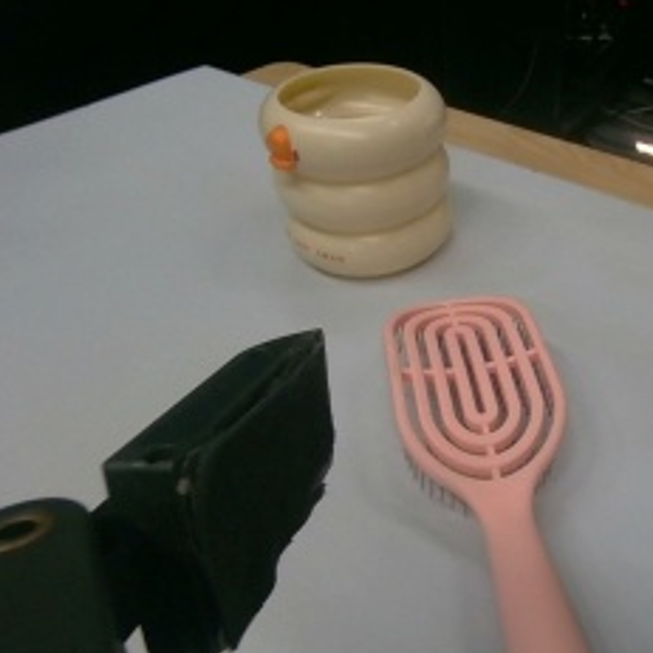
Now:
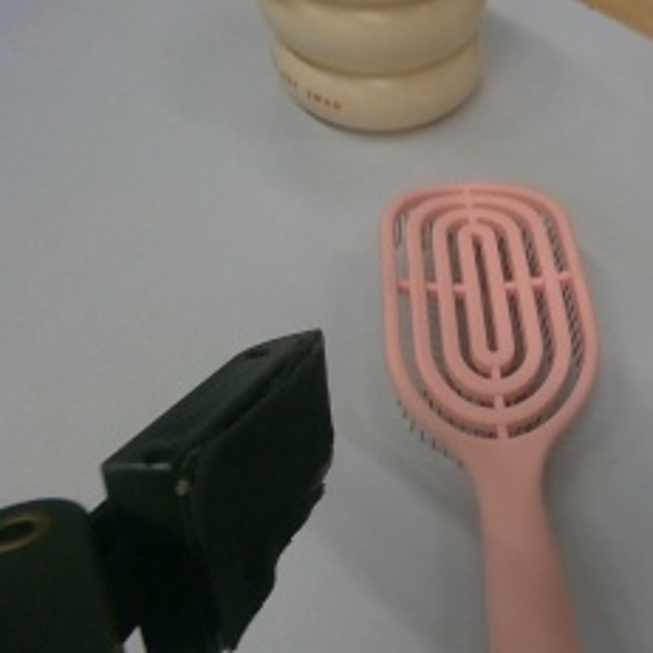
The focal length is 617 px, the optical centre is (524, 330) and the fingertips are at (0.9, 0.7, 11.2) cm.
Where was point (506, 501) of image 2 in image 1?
[505, 527]
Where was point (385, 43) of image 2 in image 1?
[374, 208]
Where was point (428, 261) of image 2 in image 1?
[423, 354]
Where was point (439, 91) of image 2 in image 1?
[419, 240]
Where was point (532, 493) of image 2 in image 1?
[527, 519]
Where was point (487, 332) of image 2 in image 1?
[475, 399]
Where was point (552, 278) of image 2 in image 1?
[523, 356]
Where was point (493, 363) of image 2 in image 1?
[482, 422]
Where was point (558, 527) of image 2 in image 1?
[552, 553]
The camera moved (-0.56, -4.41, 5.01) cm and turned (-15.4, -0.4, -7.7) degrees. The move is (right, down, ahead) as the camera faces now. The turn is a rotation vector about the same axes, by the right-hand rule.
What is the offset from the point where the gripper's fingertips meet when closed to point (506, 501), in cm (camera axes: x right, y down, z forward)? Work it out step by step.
In image 1: (505, 527)
Lens distortion: small
Without the rotation = (505, 527) rotated by (15.4, 0.4, 7.7) degrees = (496, 352)
Parallax in y = 352 - 501 = -149 px
Pixels from centre = 352 - 330 = 22 px
Depth = (focal length · move down - pixels from centre · move ahead) / parallax = (617 · (-4.41) - 22 · 5.01) / (-149) = (-2720.97 - 110.22) / (-149) = -2831.19 / (-149) = 19.0 cm
Right of the camera = (x - centre x) · depth / focal length = (506 - 524) · 19.0 / 617 = -0.6 cm
Down from the camera = (y - centre y) · depth / focal length = (501 - 330) · 19.0 / 617 = 5.3 cm
From the fingertips = (right, down, depth) - fingertips = (-0.6, 5.3, 19.0) - (0.9, 0.7, 11.2) = (-1.5, 4.6, 7.8) cm
Between the fingers? no
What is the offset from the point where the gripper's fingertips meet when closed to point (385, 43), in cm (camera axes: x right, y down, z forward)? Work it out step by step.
In image 1: (374, 208)
Lens distortion: small
Without the rotation = (374, 208) rotated by (15.4, 0.4, 7.7) degrees = (395, 0)
Parallax in y = 0 - 43 = -43 px
Pixels from centre = 0 - 330 = -330 px
Depth = (focal length · move down - pixels from centre · move ahead) / parallax = (617 · (-4.41) - (-330) · 5.01) / (-43) = (-2720.97 - (-1653.3)) / (-43) = -1067.67 / (-43) = 24.8 cm
Right of the camera = (x - centre x) · depth / focal length = (385 - 524) · 24.8 / 617 = -5.6 cm
Down from the camera = (y - centre y) · depth / focal length = (43 - 330) · 24.8 / 617 = -11.5 cm
From the fingertips = (right, down, depth) - fingertips = (-5.6, -11.5, 24.8) - (0.9, 0.7, 11.2) = (-6.5, -12.2, 13.6) cm
Between the fingers? no
